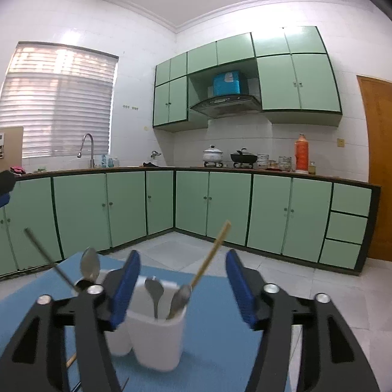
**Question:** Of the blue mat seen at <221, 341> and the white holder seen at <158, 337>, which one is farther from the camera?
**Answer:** The blue mat.

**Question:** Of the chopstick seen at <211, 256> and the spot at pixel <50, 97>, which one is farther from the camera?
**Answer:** The spot at pixel <50, 97>.

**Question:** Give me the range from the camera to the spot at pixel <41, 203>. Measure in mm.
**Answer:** 1013 millimetres.

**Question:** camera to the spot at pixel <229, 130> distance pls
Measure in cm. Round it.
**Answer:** 225 centimetres.

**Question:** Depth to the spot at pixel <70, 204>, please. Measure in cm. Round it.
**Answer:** 120 centimetres.

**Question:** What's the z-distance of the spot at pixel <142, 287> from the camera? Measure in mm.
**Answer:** 211 millimetres.

